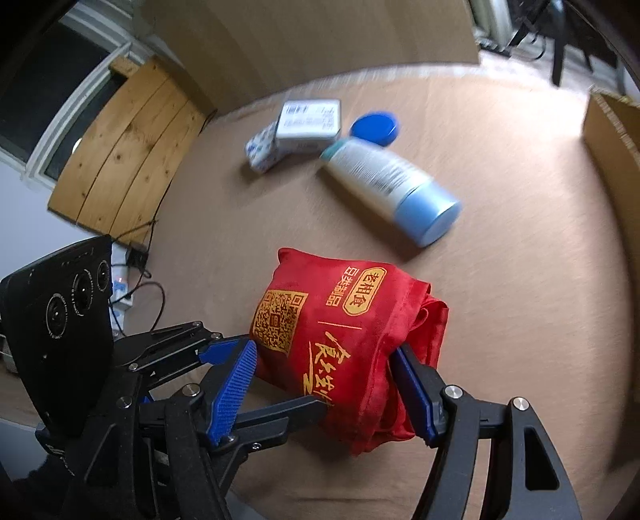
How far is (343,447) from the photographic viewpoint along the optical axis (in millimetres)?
153

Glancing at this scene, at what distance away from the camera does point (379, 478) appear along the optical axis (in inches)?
5.20

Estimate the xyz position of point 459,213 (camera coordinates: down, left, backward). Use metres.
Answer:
(-0.046, -0.099, -0.154)

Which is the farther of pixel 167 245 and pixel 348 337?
pixel 167 245

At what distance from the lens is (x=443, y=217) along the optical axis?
146 mm

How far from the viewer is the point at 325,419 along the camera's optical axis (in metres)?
0.11

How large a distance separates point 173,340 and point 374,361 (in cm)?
13.3

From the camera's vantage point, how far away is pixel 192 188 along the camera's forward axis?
1.306ft

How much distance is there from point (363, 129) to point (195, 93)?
0.52 m

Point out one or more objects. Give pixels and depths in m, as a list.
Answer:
- tan cloth (520, 312): 0.124 m

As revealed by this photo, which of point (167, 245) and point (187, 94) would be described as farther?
point (187, 94)

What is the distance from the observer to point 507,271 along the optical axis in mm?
135

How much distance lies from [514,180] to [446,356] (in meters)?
0.15

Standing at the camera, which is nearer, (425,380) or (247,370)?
(425,380)

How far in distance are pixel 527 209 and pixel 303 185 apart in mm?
215

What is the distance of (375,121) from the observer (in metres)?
0.21

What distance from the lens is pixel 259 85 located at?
36.8cm

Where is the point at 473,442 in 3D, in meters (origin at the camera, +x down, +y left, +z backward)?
(0.046, -0.043, -0.048)
